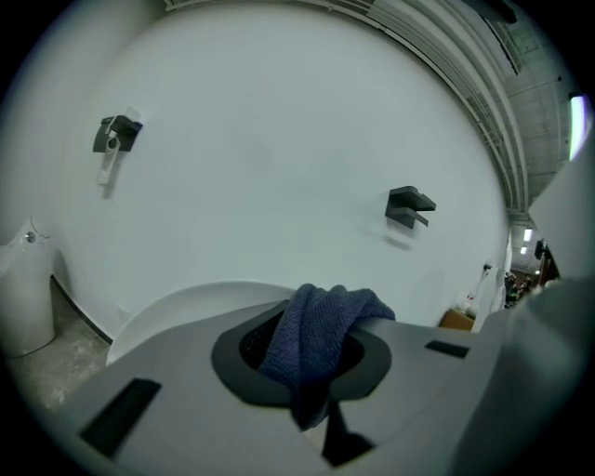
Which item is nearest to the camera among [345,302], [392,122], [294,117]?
[345,302]

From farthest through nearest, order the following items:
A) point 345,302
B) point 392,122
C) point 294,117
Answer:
point 392,122, point 294,117, point 345,302

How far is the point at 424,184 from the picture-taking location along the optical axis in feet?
1.562

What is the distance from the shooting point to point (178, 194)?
1.082ft

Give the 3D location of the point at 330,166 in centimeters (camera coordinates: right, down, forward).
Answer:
(10.2, -20.9, 39.9)

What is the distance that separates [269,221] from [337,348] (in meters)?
0.350

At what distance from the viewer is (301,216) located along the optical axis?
0.397 meters

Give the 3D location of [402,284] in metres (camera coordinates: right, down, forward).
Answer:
(0.444, 0.208, 0.496)

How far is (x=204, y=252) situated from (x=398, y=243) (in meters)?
0.665

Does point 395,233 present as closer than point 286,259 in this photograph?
No

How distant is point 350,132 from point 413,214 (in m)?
0.343

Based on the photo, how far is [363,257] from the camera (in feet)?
1.461

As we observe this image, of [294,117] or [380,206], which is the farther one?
[380,206]

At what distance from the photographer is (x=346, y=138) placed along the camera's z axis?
1.311 feet

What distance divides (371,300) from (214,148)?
0.488m

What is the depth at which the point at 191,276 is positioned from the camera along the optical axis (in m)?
0.354

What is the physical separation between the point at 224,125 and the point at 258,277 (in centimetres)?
47.2

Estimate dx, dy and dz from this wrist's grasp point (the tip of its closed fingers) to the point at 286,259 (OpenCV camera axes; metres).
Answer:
(-0.038, 0.018, 0.290)

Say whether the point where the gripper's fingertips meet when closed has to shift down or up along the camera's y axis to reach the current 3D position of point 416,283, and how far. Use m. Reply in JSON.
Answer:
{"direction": "down", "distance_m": 0.169}

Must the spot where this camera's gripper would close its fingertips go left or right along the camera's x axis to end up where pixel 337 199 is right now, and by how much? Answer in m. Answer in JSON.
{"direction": "right", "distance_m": 0.116}

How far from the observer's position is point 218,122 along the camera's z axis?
328 mm

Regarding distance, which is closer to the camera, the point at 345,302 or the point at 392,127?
the point at 345,302

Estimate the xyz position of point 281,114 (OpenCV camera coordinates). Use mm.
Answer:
(-50, -377, 358)

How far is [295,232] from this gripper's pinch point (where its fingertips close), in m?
0.294

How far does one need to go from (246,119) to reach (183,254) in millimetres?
449

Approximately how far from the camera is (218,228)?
360 millimetres

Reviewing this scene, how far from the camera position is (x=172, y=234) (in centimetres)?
33.6
